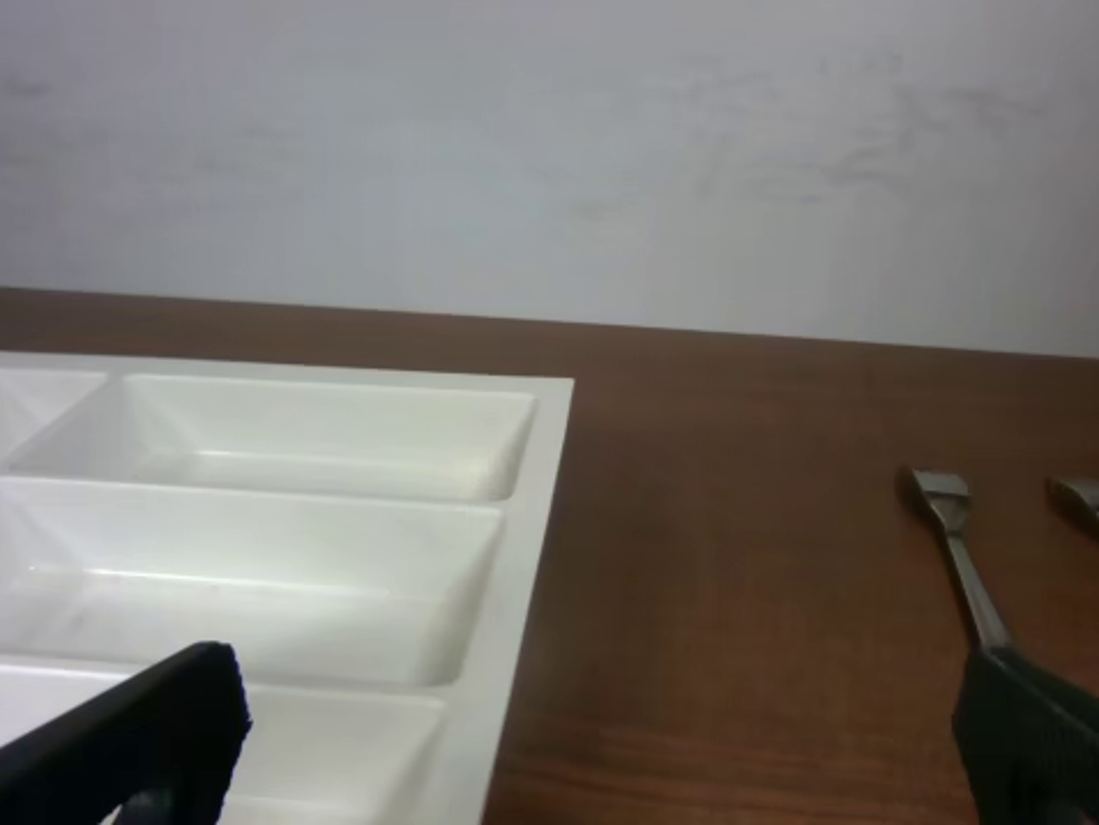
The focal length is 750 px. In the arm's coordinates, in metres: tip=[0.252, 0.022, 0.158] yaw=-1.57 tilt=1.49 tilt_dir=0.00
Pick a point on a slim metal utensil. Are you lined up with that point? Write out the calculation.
Slim metal utensil: at (1093, 503)
Where the gripper would land if lowered straight down: below the picture
Error right in the picture ≈ 0.274 m
Error up in the picture ≈ 0.262 m
Picture right, in the arm's axes = (cos(yaw), sin(yaw)) = (cos(-1.57), sin(-1.57)) = (0.001, -1.000)
Picture up, in the arm's axes = (-sin(yaw), cos(yaw)) = (1.000, 0.001)
Move = error right × picture right + error up × picture up = 0.274 × (0.001, -1.000) + 0.262 × (1.000, 0.001) = (0.262, -0.274) m
New position = tip + move = (0.252, 0.022) + (0.262, -0.274) = (0.514, -0.252) m
Length of the move = √(0.262² + (-0.274)²) = 0.379 m
Lined up (within 0.02 m)? 0.379 ≥ 0.02, so no
